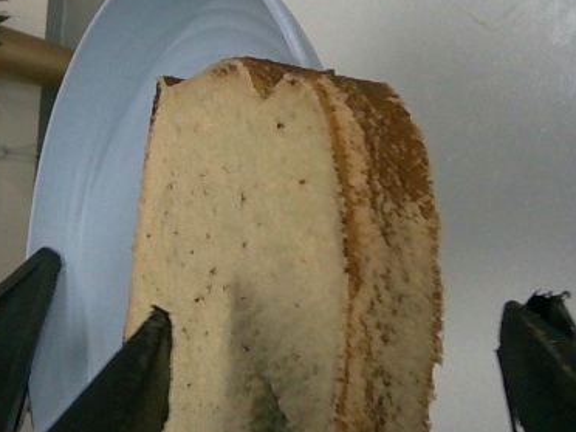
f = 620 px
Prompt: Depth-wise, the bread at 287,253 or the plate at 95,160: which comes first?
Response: the bread

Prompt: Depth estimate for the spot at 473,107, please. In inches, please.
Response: 17.2 in

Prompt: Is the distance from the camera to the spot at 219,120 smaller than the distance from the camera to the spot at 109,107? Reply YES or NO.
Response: YES

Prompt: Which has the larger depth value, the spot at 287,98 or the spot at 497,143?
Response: the spot at 497,143

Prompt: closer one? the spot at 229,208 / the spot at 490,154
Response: the spot at 229,208

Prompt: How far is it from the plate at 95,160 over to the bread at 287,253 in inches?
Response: 7.3 in

